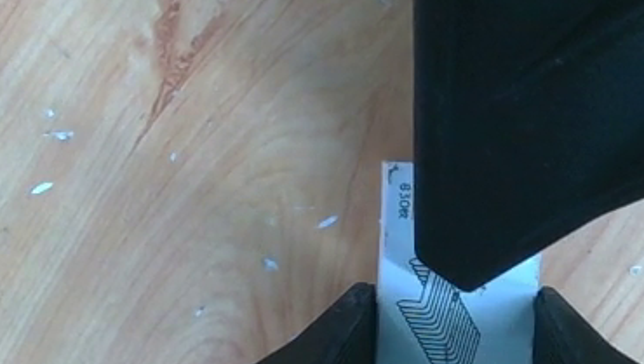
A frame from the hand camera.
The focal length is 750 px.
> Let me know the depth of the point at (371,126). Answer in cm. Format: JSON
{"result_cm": 15.1}
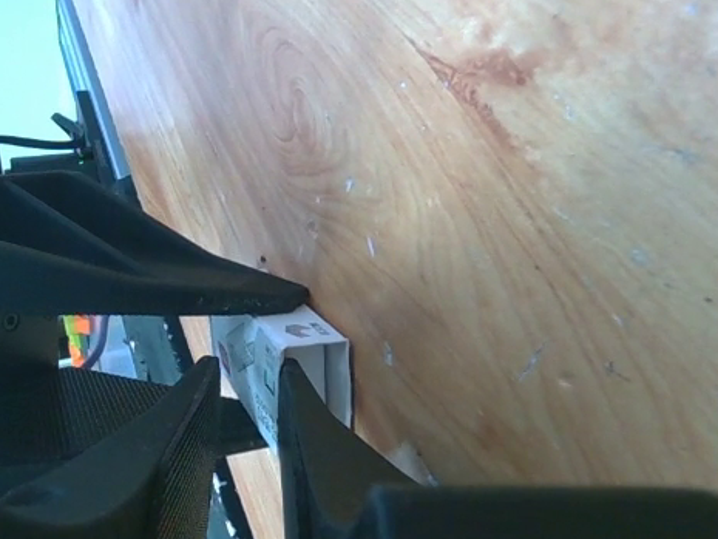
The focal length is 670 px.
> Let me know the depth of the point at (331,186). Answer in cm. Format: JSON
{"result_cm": 14.3}
